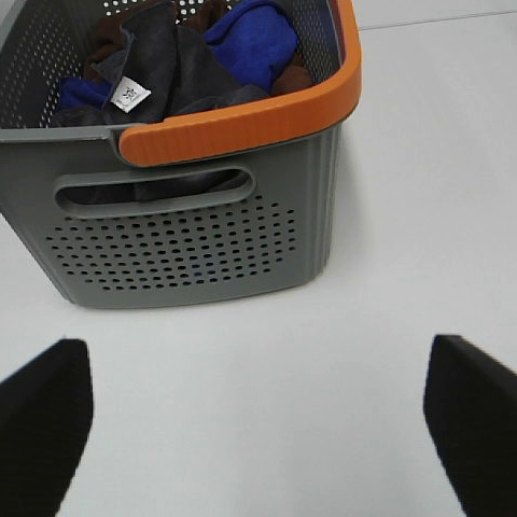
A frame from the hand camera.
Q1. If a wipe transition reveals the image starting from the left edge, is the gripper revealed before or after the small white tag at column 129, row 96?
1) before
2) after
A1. 2

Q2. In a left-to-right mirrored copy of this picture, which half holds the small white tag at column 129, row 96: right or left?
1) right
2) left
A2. 1

